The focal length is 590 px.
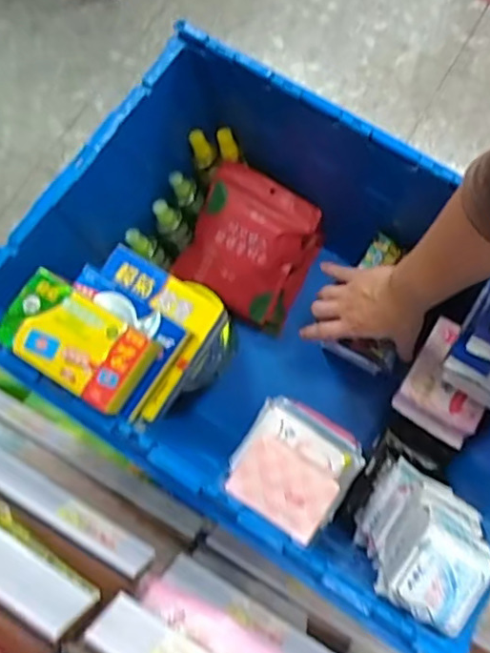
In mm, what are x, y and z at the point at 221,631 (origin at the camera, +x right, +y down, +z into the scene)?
(-18, 276, 571)

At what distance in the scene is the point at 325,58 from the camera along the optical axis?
1615 mm

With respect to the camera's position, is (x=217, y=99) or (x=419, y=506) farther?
(x=217, y=99)

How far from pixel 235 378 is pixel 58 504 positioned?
37.9cm

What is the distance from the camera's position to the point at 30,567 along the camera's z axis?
0.441 metres

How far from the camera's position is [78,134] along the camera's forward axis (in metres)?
1.612

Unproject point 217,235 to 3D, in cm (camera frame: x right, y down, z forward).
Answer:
(-3.6, -13.1, 83.9)

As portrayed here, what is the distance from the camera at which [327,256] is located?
0.948 meters

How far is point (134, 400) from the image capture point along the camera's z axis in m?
0.601

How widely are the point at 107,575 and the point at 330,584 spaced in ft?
0.650

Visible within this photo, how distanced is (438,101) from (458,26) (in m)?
0.310

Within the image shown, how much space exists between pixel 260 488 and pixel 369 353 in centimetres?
26.2

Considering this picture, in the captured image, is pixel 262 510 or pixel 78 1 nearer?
pixel 262 510

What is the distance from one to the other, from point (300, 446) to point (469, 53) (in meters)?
1.472

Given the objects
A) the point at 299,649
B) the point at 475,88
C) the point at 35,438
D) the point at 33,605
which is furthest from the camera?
the point at 475,88

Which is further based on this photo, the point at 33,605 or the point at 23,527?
the point at 23,527

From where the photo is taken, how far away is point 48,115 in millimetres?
1624

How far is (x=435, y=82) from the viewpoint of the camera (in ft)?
5.218

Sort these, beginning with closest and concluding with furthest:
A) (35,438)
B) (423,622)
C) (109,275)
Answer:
(423,622) < (109,275) < (35,438)

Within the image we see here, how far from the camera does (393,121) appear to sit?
1580 mm

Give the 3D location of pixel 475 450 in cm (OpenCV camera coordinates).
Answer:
(29.8, 15.9, 74.8)

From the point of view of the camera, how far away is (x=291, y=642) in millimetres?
601

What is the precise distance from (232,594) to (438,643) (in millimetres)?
207
